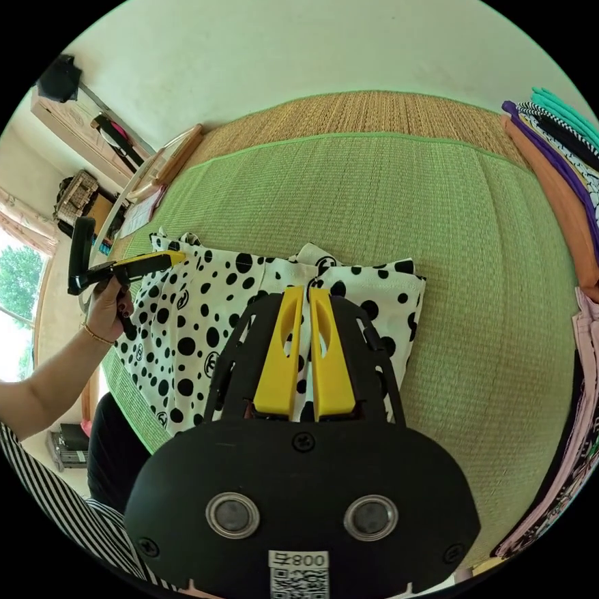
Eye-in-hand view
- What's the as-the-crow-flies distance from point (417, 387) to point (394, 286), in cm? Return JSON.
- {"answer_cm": 11.4}
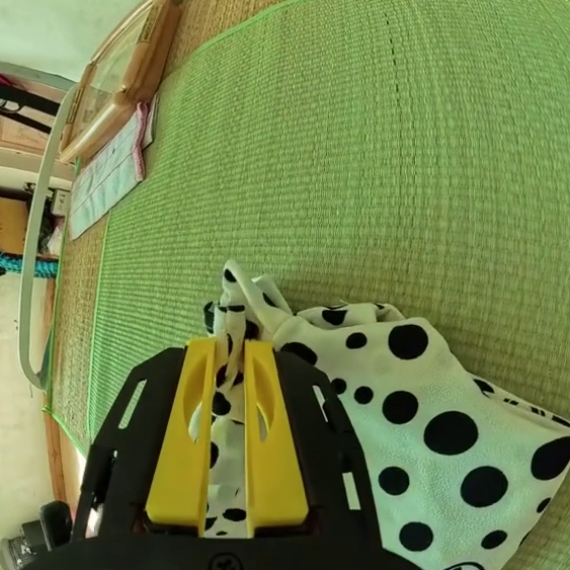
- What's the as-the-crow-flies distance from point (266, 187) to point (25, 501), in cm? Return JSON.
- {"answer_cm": 423.9}
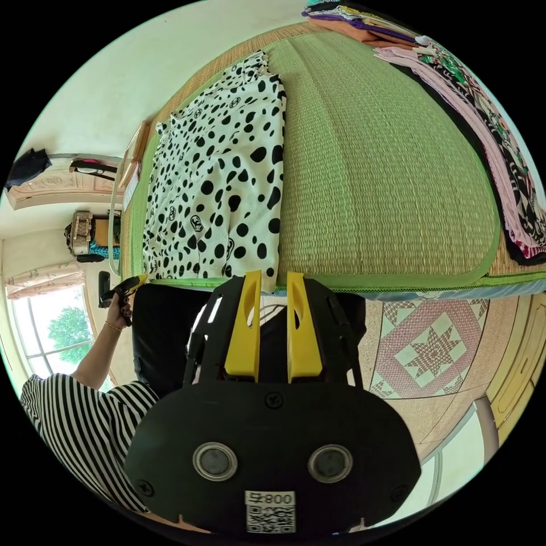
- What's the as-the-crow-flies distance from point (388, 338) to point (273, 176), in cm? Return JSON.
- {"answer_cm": 84.8}
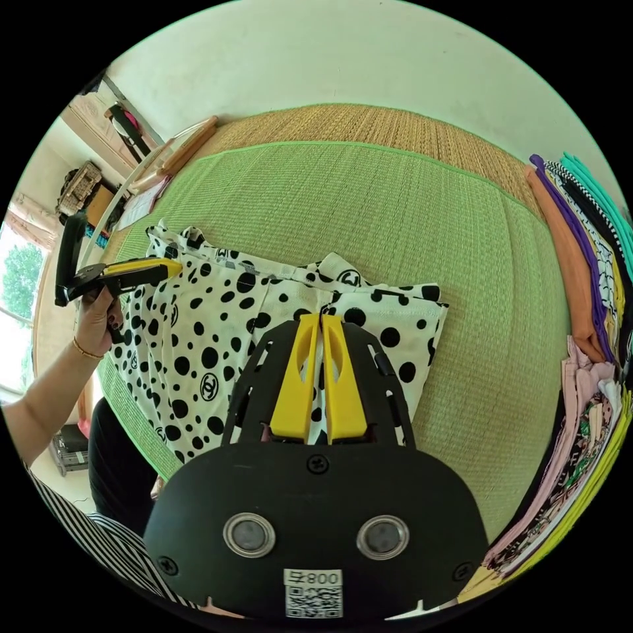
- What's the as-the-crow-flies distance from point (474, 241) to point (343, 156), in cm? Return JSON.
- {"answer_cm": 28.5}
